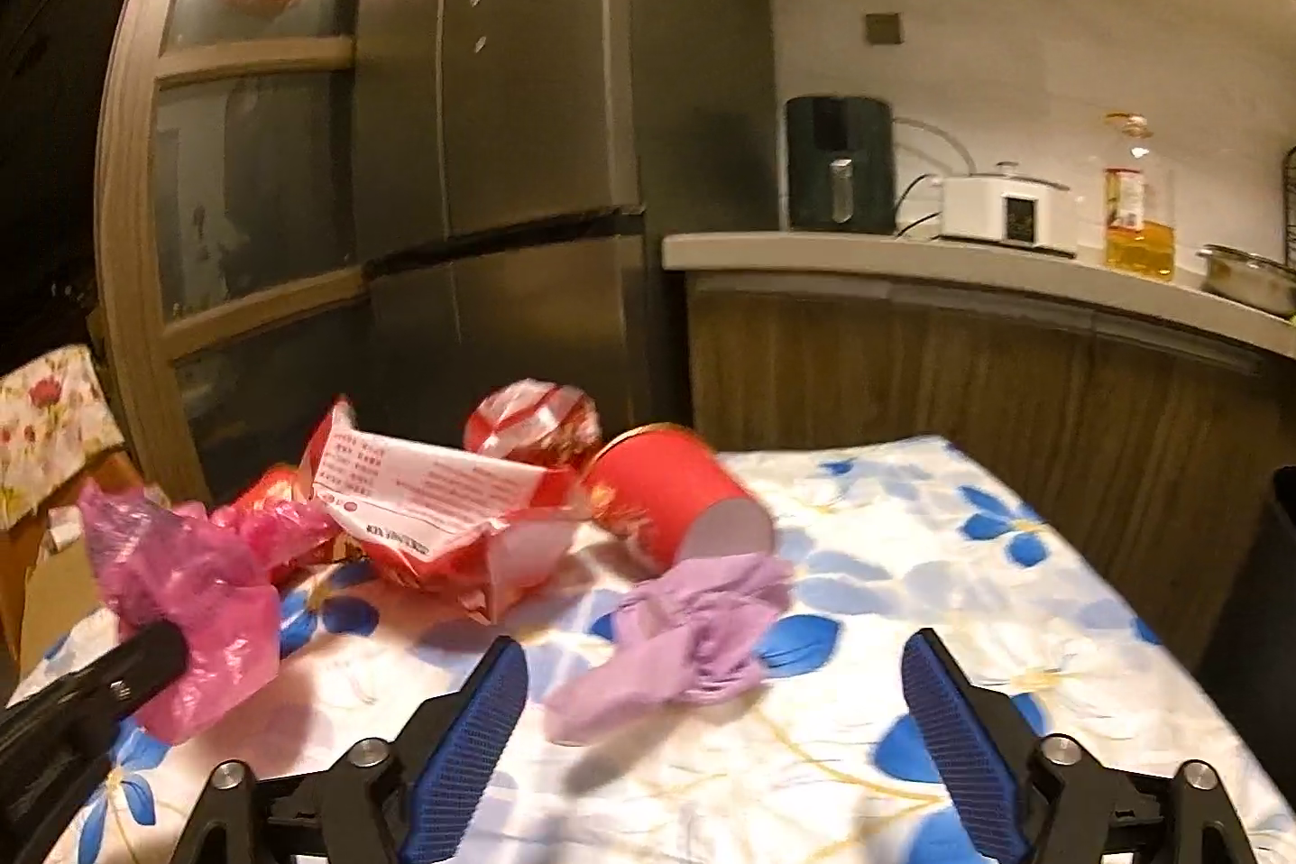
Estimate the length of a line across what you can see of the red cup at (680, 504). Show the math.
Real size ≈ 5.5 cm
Opposite edges: (631, 550), (721, 467)
Size in pixels = √((721 − 631)² + (550 − 467)²) = 122 px
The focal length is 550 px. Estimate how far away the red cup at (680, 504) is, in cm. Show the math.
Distance = focal length × real size ÷ size in pixels = 550 × 5.5 ÷ 122 = 24.8 cm
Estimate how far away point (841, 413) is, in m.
0.803
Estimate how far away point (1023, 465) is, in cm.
70.9
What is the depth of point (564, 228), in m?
0.716
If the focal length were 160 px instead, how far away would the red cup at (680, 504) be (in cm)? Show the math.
Distance = focal length × real size ÷ size in pixels = 160 × 5.5 ÷ 122 = 7.2 cm
